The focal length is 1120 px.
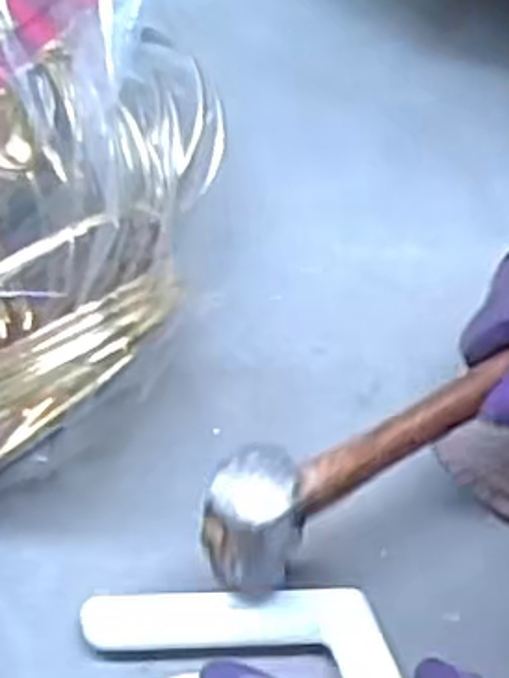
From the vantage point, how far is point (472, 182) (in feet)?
2.281

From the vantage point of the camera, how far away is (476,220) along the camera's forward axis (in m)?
0.687

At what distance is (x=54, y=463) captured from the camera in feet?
1.938

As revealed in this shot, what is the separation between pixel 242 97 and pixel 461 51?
6.04 inches

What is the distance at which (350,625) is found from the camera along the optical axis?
56.6cm

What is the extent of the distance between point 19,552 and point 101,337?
153mm

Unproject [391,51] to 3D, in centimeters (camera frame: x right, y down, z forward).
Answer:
(8.5, -18.1, 71.6)

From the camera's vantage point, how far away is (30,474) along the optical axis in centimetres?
58.8

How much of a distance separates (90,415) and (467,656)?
0.769ft

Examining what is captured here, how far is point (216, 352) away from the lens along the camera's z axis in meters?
0.628

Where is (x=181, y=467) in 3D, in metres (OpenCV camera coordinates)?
(-0.040, 0.070, 0.606)

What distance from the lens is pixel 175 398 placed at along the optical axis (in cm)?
61.2

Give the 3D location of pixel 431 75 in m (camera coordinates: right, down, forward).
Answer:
(0.110, -0.166, 0.717)

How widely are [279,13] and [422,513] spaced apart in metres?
0.319

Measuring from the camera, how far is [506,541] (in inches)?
24.08

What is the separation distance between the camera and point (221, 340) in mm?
630

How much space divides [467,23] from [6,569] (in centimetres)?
44.9
